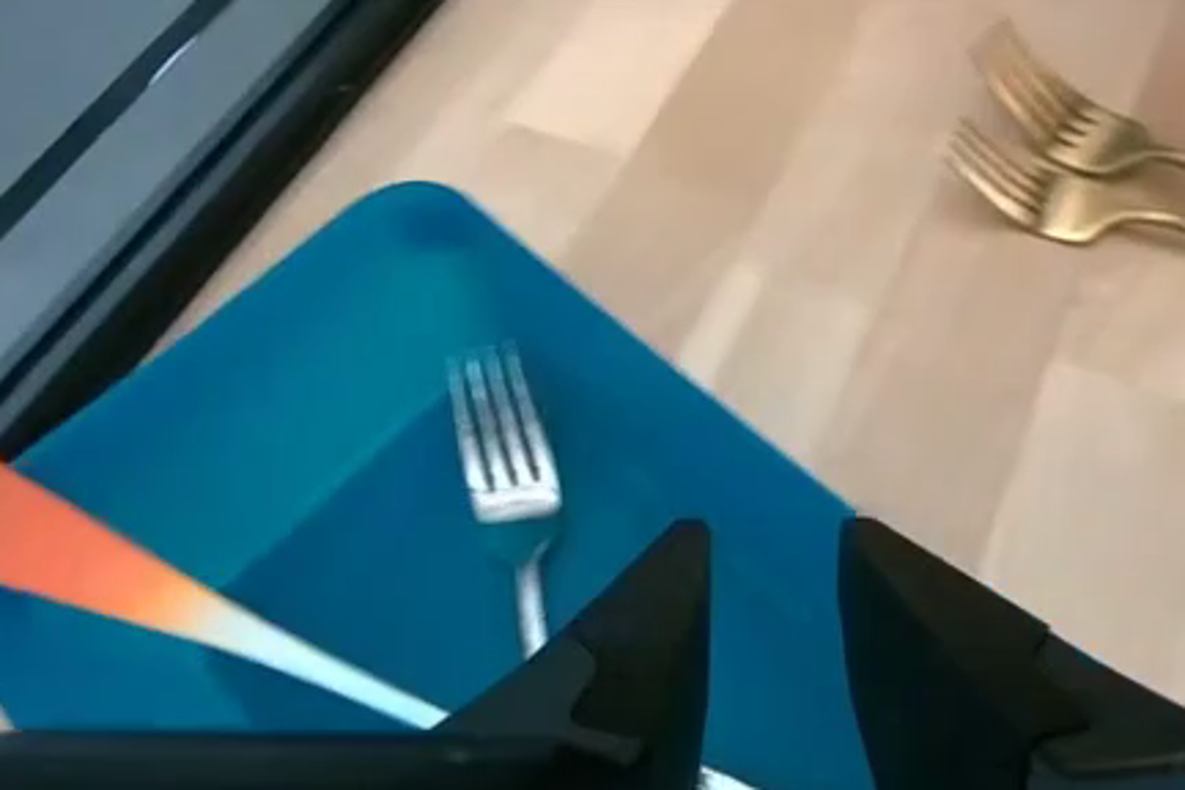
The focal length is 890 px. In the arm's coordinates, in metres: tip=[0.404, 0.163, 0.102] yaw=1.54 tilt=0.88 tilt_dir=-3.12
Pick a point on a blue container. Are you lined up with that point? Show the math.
Blue container: pixel (261, 453)
Where the gripper would land if it went straight down: (768, 721)
Error right in the picture ≈ -0.121 m
Error up in the picture ≈ 0.059 m
Picture right, in the arm's axes = (cos(yaw), sin(yaw)) = (cos(1.54), sin(1.54)) = (0.031, 1.000)
Picture up, in the arm's axes = (-sin(yaw), cos(yaw)) = (-1.000, 0.031)
Move = error right · picture right + error up · picture up = -0.121 · (0.031, 1.000) + 0.059 · (-1.000, 0.031) = (-0.063, -0.119) m
Target = tip + move = (0.404, 0.163) + (-0.063, -0.119) = (0.341, 0.044) m
Length of the move = √((-0.063)² + (-0.119)²) = 0.135 m
Lined up (within 0.02 m)? 0.135 ≥ 0.02, so no
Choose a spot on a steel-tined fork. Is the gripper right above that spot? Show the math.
Steel-tined fork: pixel (500, 432)
Where the gripper would land if it went straight down: (768, 721)
Error right in the picture ≈ -0.067 m
Error up in the picture ≈ 0.072 m
Picture right, in the arm's axes = (cos(yaw), sin(yaw)) = (cos(1.54), sin(1.54)) = (0.031, 1.000)
Picture up, in the arm's axes = (-sin(yaw), cos(yaw)) = (-1.000, 0.031)
Move = error right · picture right + error up · picture up = -0.067 · (0.031, 1.000) + 0.072 · (-1.000, 0.031) = (-0.074, -0.065) m
Target = tip + move = (0.404, 0.163) + (-0.074, -0.065) = (0.330, 0.098) m
Length of the move = √((-0.074)² + (-0.065)²) = 0.098 m
Lined up (within 0.02 m)? 0.098 ≥ 0.02, so no
